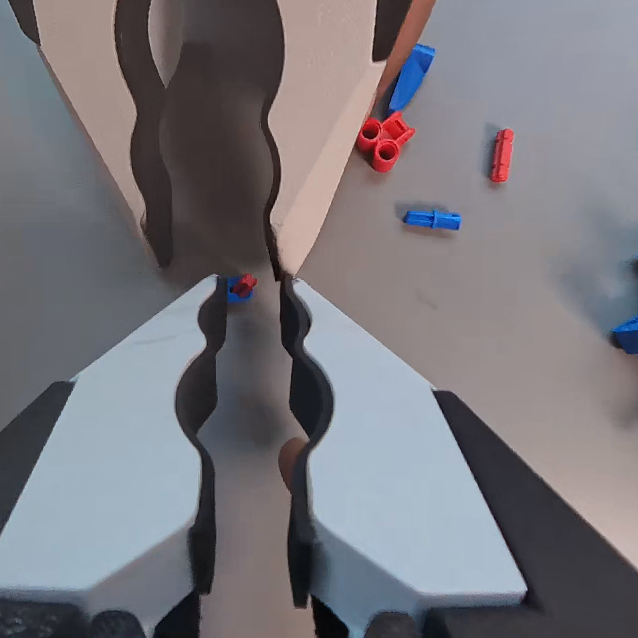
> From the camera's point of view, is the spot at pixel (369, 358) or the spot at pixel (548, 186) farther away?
spot at pixel (548, 186)
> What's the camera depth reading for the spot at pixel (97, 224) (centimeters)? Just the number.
16.1
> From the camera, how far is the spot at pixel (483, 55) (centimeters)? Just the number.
17.5
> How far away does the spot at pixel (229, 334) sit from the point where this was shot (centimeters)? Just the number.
16.3
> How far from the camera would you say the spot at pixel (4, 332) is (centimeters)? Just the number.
15.6
